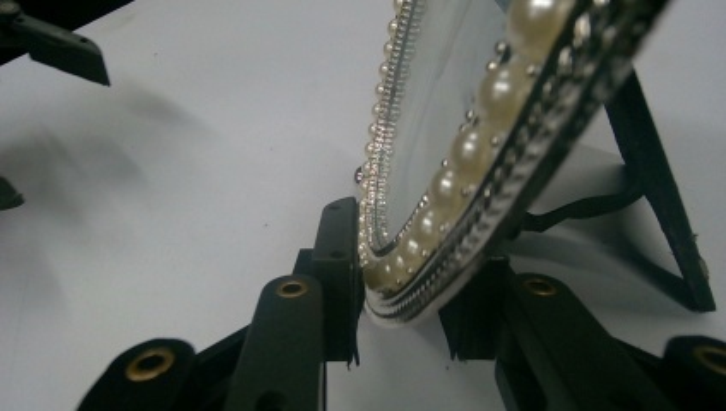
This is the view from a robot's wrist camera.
Query: What depth does the camera see point (276, 146) at?
Result: Around 20.9 centimeters
Query: Work out which of point (473, 295) and point (168, 122) is closer to the camera.
Result: Point (473, 295)
Query: Need depth of point (362, 160) from the camera.
Result: Around 18.9 centimeters
